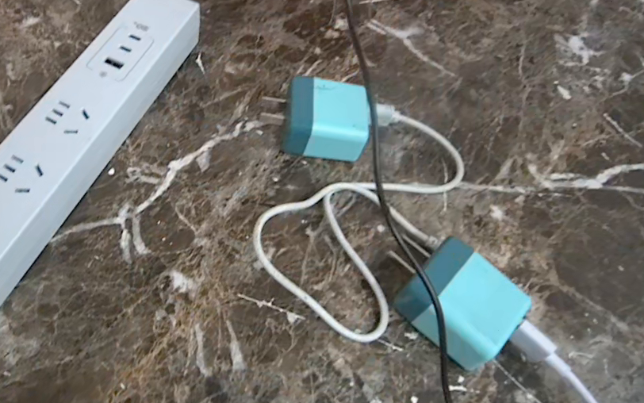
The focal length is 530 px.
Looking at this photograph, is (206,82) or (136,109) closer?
(136,109)

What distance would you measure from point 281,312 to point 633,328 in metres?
0.17

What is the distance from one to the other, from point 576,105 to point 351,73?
0.14m

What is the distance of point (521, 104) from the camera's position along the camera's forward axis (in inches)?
15.59

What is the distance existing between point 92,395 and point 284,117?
7.31 inches

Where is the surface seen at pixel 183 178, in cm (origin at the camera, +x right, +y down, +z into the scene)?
(-8.1, -1.3, 30.4)

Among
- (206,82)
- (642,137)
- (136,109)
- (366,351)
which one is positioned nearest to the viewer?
(366,351)

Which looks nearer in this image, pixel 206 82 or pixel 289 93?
pixel 289 93

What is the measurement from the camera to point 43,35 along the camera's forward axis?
13.15 inches

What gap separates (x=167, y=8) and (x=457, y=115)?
7.70 inches

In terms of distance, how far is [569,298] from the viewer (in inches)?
12.80

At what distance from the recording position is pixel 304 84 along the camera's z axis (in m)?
0.33

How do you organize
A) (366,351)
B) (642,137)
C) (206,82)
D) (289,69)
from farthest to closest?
1. (642,137)
2. (289,69)
3. (206,82)
4. (366,351)

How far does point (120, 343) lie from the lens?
0.808 ft

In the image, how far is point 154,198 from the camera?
11.50 inches

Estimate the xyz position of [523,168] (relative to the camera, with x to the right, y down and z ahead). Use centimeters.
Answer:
(11.2, -1.9, 36.6)

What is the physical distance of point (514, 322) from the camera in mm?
279

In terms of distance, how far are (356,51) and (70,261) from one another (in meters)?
0.24

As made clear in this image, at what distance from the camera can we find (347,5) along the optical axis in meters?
0.41

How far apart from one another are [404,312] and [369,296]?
0.058 ft

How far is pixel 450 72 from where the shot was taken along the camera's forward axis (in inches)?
15.66

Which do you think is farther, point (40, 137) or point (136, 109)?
point (136, 109)

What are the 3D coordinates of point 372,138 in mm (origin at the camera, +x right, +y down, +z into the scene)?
(26, -37, 352)
